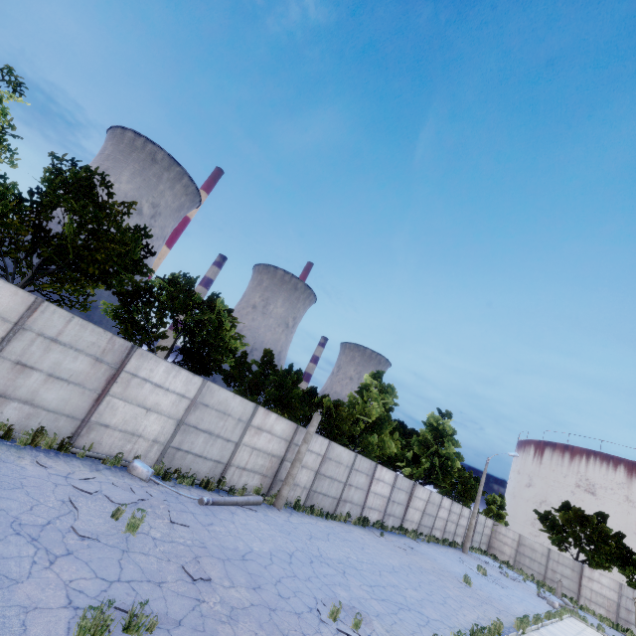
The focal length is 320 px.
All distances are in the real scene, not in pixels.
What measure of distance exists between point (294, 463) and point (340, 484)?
18.2 ft

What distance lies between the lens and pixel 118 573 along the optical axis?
5879 millimetres

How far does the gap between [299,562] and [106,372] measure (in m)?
8.94

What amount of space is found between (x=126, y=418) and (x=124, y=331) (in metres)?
6.91

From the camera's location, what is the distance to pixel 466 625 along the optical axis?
11.8 metres

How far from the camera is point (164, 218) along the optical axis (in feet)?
248

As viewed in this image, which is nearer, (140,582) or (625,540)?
(140,582)

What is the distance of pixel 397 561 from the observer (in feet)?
51.6

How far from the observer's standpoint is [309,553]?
37.3 feet

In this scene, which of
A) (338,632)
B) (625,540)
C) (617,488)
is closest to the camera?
(338,632)

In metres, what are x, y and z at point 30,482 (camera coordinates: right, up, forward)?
(-6.68, -3.82, 7.38)

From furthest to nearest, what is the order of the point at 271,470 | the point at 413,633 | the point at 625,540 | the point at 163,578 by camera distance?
the point at 625,540 > the point at 271,470 > the point at 413,633 > the point at 163,578

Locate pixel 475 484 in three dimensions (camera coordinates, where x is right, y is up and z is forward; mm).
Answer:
(20308, -21461, 41000)

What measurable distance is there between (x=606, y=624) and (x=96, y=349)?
45.6 metres

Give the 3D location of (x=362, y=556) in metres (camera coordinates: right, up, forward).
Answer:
(1.93, -10.40, 13.84)

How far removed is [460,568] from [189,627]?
920 inches

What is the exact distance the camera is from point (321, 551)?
1216 centimetres

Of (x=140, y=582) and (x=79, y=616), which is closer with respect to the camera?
(x=79, y=616)

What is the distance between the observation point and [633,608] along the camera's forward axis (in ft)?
99.1

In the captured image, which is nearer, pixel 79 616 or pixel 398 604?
pixel 79 616

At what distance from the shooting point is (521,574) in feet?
108

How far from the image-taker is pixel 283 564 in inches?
373

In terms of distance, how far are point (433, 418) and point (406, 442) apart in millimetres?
6545
